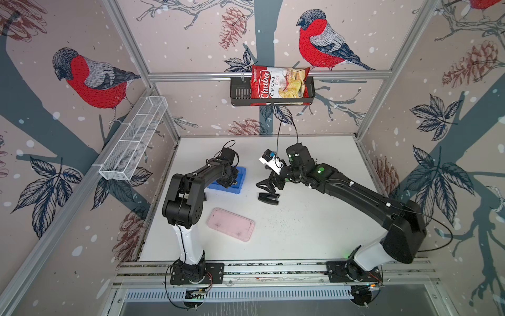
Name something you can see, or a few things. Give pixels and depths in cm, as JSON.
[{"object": "pink plastic tray", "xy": [220, 220], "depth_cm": 87.4}]
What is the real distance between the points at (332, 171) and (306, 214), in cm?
40.3
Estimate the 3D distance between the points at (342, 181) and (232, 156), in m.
0.47
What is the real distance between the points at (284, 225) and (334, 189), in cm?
42.0
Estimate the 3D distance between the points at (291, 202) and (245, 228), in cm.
26.0
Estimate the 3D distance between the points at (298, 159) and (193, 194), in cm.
32.9
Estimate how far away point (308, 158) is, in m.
0.61
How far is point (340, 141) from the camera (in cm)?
121.7
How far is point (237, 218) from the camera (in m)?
0.88
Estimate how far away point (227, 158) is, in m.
0.81
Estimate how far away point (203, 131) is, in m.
1.25
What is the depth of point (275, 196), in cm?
94.1
